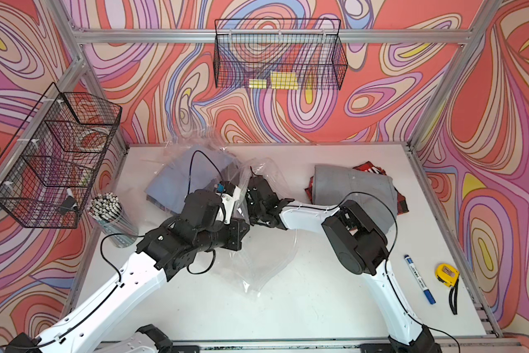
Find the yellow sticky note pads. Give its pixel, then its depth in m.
(278, 81), 0.847 m
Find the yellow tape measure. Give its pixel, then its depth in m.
(445, 273), 0.869 m
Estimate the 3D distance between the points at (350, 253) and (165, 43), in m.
0.820
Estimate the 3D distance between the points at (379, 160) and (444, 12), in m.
0.537
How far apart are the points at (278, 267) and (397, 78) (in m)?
0.765
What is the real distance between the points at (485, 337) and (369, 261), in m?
0.508
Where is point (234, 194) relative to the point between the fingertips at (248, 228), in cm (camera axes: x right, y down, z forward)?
-3.1, -9.0, -6.6
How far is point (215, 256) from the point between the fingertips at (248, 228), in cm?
12.2
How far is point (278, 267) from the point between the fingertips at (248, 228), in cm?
16.3
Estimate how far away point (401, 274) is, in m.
0.896
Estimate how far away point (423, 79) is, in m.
1.062
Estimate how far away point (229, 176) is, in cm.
98.4
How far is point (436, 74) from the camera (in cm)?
104.4
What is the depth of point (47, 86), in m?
0.782
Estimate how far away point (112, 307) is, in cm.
43.8
